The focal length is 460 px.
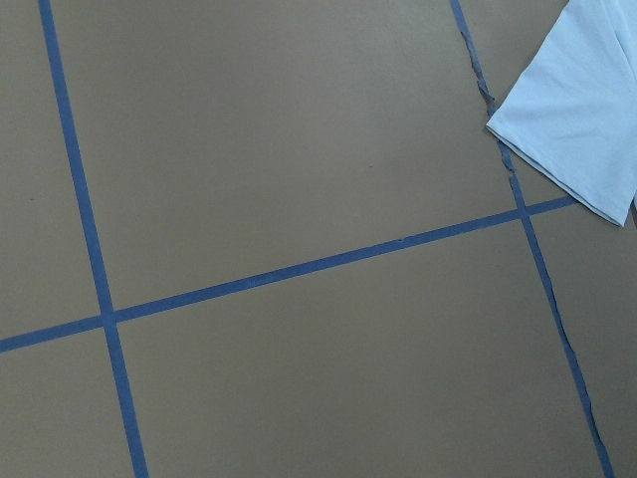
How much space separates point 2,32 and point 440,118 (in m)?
0.41

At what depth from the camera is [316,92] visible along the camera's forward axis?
0.45 m

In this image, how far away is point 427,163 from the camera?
1.502ft

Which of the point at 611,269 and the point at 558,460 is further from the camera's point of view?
the point at 611,269

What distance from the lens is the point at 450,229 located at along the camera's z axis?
17.74 inches

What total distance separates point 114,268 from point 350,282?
20.5cm

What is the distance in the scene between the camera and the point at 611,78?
51.3cm

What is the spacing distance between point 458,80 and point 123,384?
16.87 inches

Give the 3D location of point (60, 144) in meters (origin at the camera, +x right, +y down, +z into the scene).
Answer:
(-0.224, -0.084, 0.400)

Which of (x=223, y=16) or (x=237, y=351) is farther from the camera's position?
(x=223, y=16)

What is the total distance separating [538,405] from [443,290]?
141mm

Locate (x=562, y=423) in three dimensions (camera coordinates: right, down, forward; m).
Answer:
(0.231, 0.172, 0.437)

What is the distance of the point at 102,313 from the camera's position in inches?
15.10

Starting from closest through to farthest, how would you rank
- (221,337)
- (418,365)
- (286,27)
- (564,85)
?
(221,337), (418,365), (286,27), (564,85)

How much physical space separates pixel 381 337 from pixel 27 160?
0.34m

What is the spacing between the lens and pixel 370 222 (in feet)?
1.44

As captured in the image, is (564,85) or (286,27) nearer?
(286,27)

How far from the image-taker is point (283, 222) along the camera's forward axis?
1.387ft

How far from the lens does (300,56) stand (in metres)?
0.45

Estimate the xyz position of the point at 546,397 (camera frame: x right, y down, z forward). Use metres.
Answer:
(0.216, 0.148, 0.438)

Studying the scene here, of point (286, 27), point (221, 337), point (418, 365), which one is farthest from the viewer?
point (286, 27)

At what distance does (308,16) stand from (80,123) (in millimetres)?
240

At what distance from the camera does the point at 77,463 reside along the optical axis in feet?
1.19
